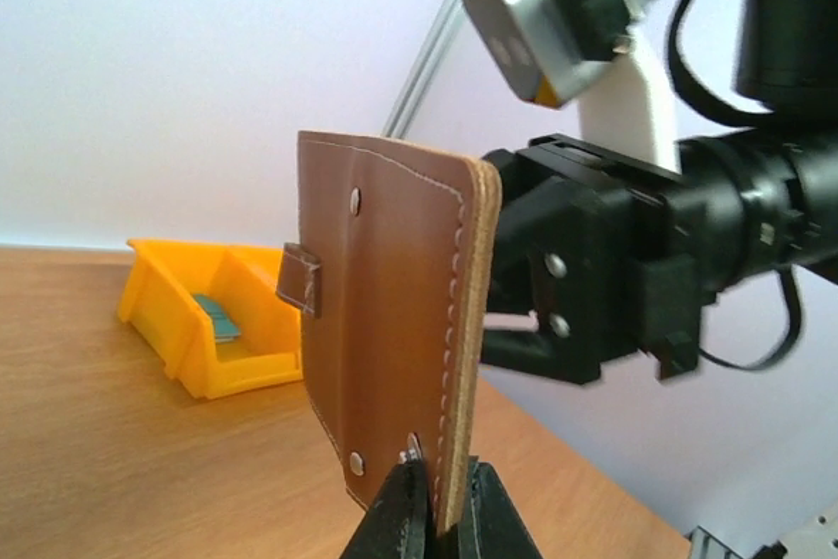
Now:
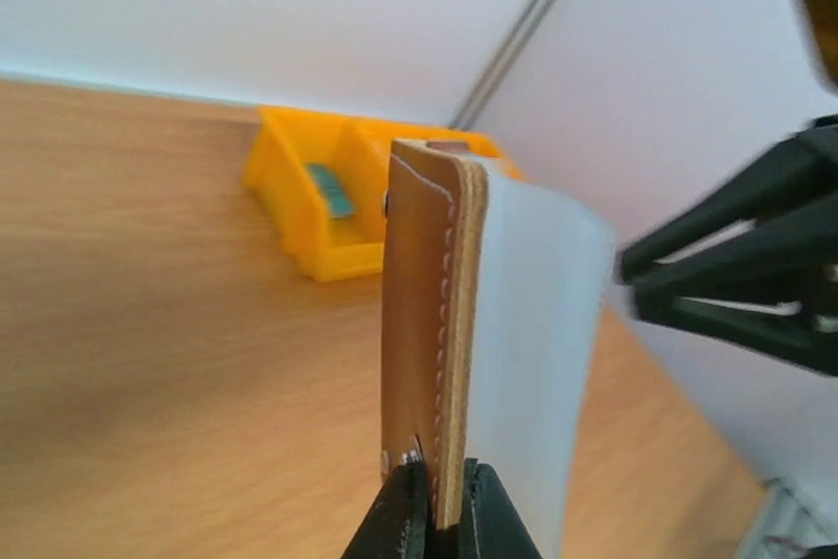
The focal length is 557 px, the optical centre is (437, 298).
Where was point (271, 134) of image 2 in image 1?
[145, 262]
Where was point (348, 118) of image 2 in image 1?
[223, 246]
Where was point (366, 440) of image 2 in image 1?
[280, 552]
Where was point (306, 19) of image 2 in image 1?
[173, 166]
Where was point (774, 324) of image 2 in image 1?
moved
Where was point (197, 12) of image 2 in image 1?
[59, 165]
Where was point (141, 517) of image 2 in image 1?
out of view
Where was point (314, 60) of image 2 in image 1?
[184, 204]
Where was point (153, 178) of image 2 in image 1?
[14, 321]
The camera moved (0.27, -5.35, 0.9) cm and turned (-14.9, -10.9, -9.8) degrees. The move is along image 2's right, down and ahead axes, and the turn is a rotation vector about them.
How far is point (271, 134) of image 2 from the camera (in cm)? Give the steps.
Same point in image 1: (145, 262)
Lens distortion: small
With the camera's turn undone = (145, 262) rotated by (14.9, 10.9, 9.8) degrees = (278, 79)
Parallax in y = 79 − 134 = -55 px
Pixels from centre = 79 − 298 = -219 px
Depth = (focal length × move down − pixels from centre × move ahead) ÷ parallax = (557 × (-5.35) − (-219) × 0.9) ÷ (-55) = (-2979.95 − (-197.1)) ÷ (-55) = -2782.85 ÷ (-55) = 50.6 cm
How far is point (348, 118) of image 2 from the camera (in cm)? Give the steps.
Same point in image 1: (223, 246)
Lens distortion: small
With the camera's turn undone = (223, 246) rotated by (14.9, 10.9, 9.8) degrees = (352, 72)
Parallax in y = 72 − 118 = -46 px
Pixels from centre = 72 − 298 = -226 px
Depth = (focal length × move down − pixels from centre × move ahead) ÷ parallax = (557 × (-5.35) − (-226) × 0.9) ÷ (-46) = (-2979.95 − (-203.4)) ÷ (-46) = -2776.55 ÷ (-46) = 60.4 cm
